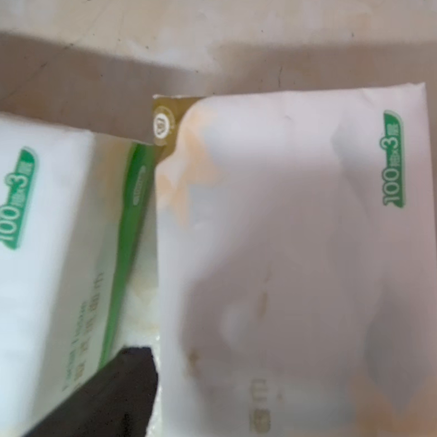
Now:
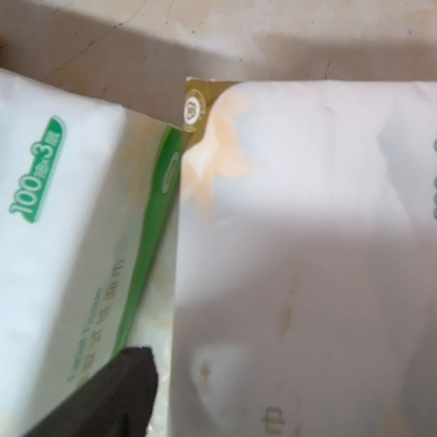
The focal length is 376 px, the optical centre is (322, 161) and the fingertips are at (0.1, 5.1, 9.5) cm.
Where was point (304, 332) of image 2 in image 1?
[279, 313]
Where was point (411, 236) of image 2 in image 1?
[365, 222]
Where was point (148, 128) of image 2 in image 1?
[116, 147]
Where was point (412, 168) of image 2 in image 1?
[362, 164]
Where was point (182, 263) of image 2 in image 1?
[163, 266]
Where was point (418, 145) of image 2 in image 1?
[366, 144]
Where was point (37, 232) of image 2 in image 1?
[21, 257]
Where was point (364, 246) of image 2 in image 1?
[325, 235]
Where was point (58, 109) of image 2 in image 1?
[27, 139]
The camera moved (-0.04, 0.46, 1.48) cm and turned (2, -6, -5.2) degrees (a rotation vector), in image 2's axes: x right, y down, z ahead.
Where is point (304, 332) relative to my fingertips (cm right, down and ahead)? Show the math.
Match in image 1: (279, 313)
Lens distortion: small
Corrected for the turn = (279, 313) rotated by (-2, 6, 5.2) degrees = (304, 324)
Parallax in y = 324 - 332 = -8 px, too small to triangulate
Estimated depth ≈ 8.8 cm
Right of the camera ≈ -0.4 cm
Down from the camera ≈ 3.7 cm
From the fingertips = (right, down, depth) - fingertips = (-0.4, 3.7, 8.8) - (0.1, 5.1, 9.5) = (-0.5, -1.4, -0.7) cm
If I closed now, would that point be between the fingertips? maybe
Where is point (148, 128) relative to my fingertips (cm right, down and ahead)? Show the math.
Match in image 1: (116, 147)
Lens distortion: small
Corrected for the turn = (116, 147) rotated by (-2, 6, 5.2) degrees = (166, 145)
Parallax in x = 166 - 148 = 18 px
Pixels from centre = 166 - 322 = -156 px
Depth = (focal length × move right - pixels from centre × move ahead) / parallax = (376 × (-0.04) - (-156) × 1.48) / 18 = (-15.04 - (-230.88)) / 18 = 215.84 / 18 = 12.0 cm
Right of the camera = (x - centre x) × depth / focal length = (148 - 322) × 12.0 / 376 = -5.6 cm
Down from the camera = (y - centre y) × depth / focal length = (128 - 161) × 12.0 / 376 = -1.1 cm
From the fingertips = (right, down, depth) - fingertips = (-5.6, -1.1, 12.0) - (0.1, 5.1, 9.5) = (-5.7, -6.2, 2.5) cm
If I closed now, would that point be between the fingertips? no
